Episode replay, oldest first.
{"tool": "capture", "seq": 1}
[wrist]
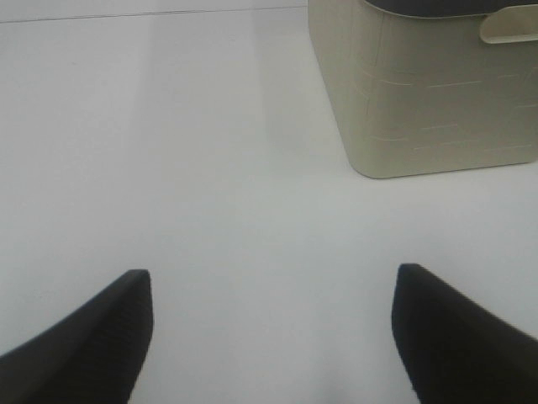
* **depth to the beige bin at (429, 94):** 34.4cm.
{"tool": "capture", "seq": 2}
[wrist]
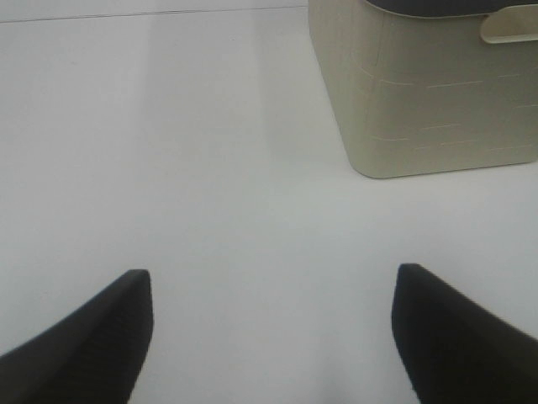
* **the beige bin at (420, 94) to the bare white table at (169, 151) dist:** 27.2cm.
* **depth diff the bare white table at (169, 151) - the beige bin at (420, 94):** 13.1cm.
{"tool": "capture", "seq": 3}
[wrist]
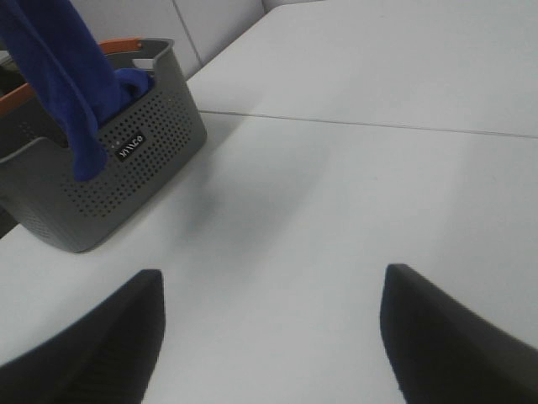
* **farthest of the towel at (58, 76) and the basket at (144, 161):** The basket.
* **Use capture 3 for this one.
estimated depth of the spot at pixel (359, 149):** 65.4cm.
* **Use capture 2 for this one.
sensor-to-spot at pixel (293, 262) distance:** 37.7cm.
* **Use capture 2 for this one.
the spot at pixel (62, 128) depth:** 50.5cm.
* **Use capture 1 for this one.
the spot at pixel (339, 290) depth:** 35.9cm.
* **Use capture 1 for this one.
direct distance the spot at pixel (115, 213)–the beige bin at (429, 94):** 31.0cm.
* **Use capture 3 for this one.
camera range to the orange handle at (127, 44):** 80.4cm.
